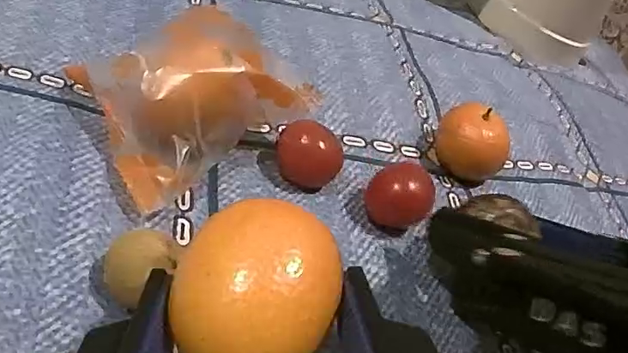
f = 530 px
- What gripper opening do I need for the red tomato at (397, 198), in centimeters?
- 3.0 centimeters.
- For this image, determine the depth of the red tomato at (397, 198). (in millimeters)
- 207 millimeters.
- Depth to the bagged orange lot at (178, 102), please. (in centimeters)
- 19.2 centimeters.
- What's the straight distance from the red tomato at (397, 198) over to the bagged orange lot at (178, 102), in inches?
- 3.7 inches.
